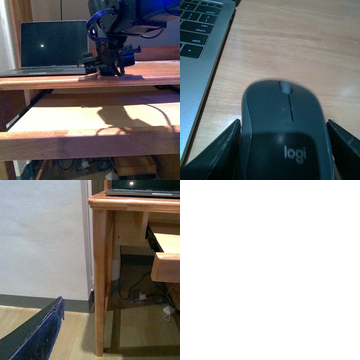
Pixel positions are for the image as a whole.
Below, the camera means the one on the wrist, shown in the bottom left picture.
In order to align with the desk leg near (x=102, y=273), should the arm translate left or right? left
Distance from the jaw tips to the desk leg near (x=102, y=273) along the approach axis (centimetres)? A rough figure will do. 35
